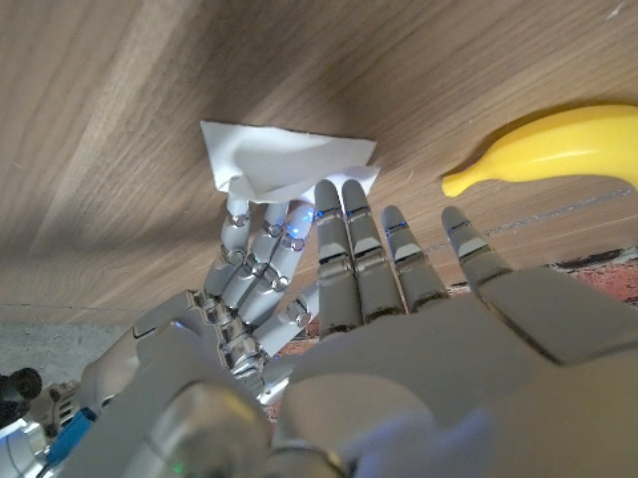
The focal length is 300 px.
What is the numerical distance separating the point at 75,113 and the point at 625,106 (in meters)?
0.29

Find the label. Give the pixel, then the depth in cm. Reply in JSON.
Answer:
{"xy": [286, 157], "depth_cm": 18.6}

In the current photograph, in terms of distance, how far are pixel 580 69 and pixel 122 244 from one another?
0.38 m

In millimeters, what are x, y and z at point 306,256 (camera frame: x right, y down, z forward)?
(-15, 21, 379)

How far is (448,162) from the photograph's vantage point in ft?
0.68

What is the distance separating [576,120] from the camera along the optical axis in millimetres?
156

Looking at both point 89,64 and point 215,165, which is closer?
point 89,64

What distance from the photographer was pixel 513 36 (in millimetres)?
125

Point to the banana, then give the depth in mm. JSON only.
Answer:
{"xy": [580, 144], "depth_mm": 157}

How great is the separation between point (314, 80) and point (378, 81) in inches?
1.22

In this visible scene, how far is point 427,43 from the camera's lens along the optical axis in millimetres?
127

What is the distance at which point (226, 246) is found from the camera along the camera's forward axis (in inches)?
8.63

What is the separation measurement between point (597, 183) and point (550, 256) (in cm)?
25.3

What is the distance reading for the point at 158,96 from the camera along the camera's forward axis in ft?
0.49

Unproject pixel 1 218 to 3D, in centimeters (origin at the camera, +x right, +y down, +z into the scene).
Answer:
(-24.6, -1.4, 25.0)

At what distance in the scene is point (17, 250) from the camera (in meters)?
0.31

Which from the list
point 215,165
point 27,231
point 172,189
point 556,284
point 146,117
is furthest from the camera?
point 27,231

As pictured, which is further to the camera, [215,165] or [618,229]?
[618,229]

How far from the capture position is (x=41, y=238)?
0.937ft
